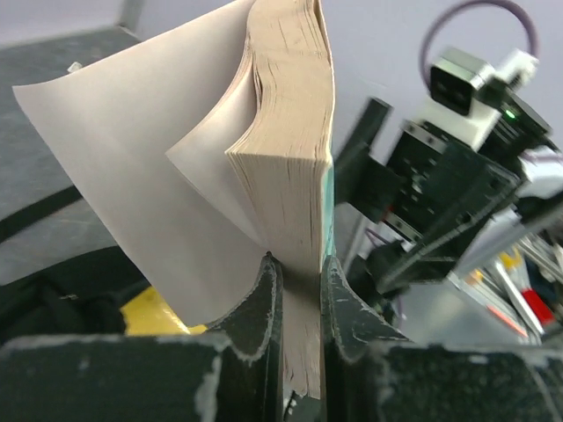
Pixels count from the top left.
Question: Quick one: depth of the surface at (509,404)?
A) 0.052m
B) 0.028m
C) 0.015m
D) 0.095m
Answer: B

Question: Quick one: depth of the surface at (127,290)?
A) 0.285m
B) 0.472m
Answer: B

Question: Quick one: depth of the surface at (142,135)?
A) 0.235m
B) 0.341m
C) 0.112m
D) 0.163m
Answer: D

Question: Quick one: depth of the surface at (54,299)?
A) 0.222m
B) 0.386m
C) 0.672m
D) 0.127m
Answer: B

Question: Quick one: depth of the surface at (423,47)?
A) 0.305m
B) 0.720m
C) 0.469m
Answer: B

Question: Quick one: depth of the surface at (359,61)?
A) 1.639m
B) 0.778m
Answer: B

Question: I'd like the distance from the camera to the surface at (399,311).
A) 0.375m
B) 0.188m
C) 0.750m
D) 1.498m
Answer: C

